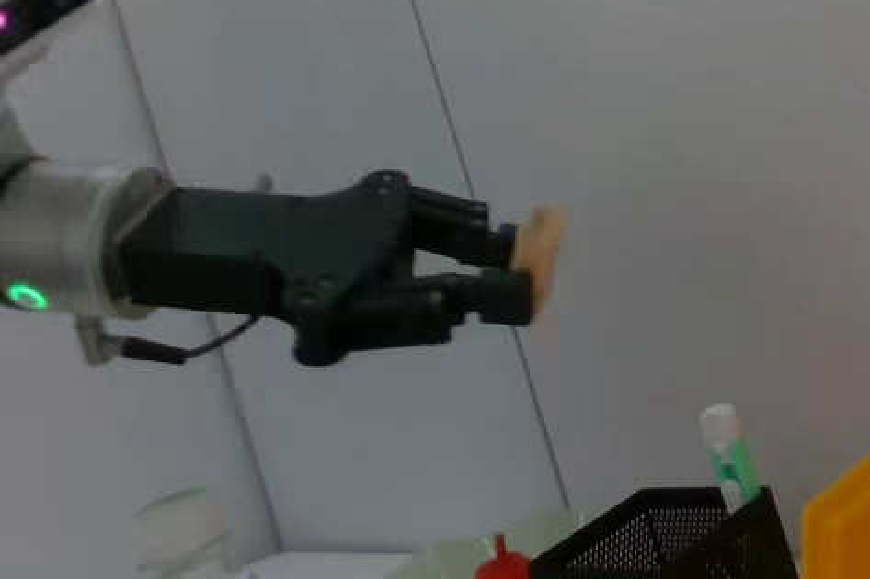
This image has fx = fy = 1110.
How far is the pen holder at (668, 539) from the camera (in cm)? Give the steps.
Real size ≈ 8.7 cm
Opposite edges: (567, 540), (786, 540)
Size in pixels = 786 - 567 = 219 px
Distance from the camera = focal length * real size / size in pixels = 1110 * 8.7 / 219 = 44.1 cm
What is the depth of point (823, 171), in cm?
58.3
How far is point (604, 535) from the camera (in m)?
0.46
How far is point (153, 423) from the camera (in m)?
0.98
